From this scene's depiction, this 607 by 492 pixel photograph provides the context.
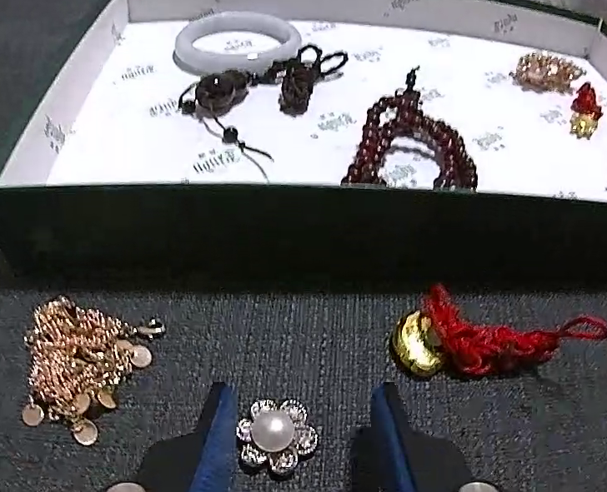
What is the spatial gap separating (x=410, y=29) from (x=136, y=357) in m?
0.270

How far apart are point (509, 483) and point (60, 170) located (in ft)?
0.640

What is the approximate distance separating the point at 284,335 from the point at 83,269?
0.071 meters

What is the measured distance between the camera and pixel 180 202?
0.140 metres

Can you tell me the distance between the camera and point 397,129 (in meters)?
0.214

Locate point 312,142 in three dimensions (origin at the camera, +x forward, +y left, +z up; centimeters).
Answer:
(21.3, -0.4, 4.3)

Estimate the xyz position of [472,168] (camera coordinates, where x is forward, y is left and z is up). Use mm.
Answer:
(199, -68, 32)

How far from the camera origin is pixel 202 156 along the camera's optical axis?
202mm

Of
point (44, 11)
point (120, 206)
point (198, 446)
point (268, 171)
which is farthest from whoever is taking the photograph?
point (44, 11)

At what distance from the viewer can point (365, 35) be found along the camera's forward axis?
0.296 m

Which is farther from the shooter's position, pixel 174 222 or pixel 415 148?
pixel 415 148

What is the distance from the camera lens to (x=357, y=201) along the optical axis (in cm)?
14.3

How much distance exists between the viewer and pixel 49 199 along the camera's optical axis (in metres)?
0.136

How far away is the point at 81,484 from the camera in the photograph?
0.112 metres

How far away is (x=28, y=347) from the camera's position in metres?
0.138

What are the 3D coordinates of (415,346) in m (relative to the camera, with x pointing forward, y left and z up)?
(0.143, -0.032, -0.029)

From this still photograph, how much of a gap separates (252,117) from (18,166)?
10.3cm

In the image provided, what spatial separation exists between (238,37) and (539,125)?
17.5cm

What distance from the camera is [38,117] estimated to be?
179 mm

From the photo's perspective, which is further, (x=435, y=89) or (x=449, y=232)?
(x=435, y=89)

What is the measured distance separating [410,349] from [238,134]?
0.392 ft

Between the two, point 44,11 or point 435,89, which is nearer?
point 435,89

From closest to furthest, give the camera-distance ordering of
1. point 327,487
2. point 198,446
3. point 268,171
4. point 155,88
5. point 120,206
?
point 198,446, point 327,487, point 120,206, point 268,171, point 155,88
